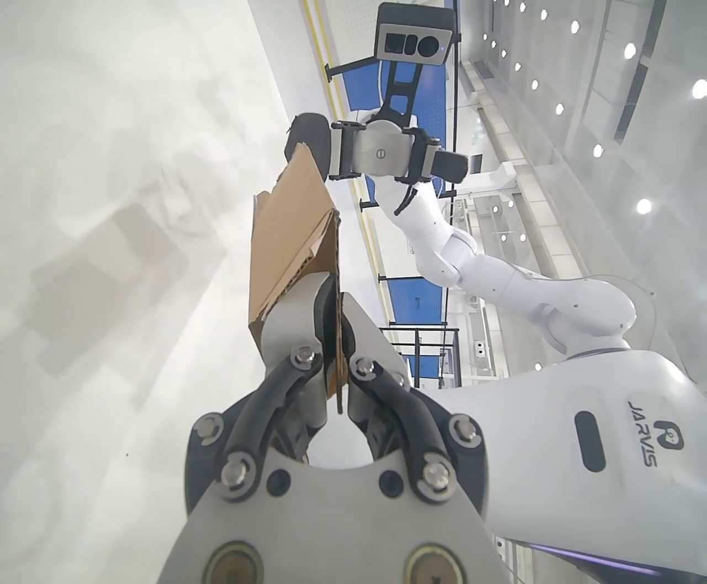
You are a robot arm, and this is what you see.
The camera's distance to the spot at (601,42) comes out to 10.0 feet.
The camera's distance to the spot at (542,356) comes out to 14.5 feet.
The camera's distance to the spot at (597,236) comes out to 12.6 feet.
The camera's distance to the spot at (574,459) comes out to 1.0 feet.
The camera's distance to the spot at (139,470) comes out to 0.8 feet.
The camera's distance to the spot at (572,336) comes out to 1.5 feet.
